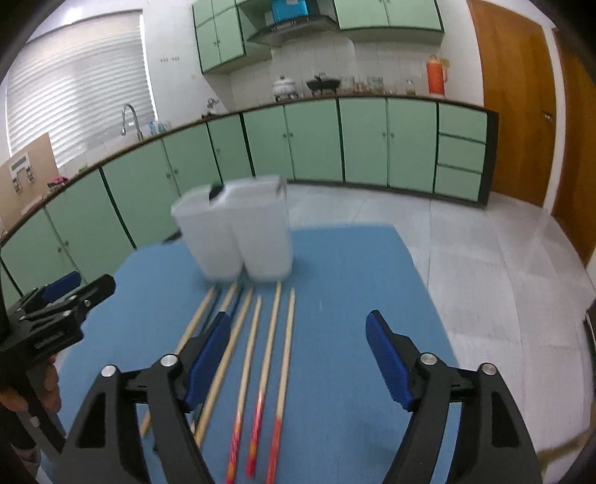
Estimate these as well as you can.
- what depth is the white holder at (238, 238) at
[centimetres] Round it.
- 28 centimetres.
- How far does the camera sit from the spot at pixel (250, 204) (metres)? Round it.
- 0.24 metres.
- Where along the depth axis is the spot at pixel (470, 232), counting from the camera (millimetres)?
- 1124 millimetres.
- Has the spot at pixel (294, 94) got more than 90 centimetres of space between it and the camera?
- Yes.
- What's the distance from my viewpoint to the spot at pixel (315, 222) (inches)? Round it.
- 56 inches.
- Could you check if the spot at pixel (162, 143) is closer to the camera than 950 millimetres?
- No.
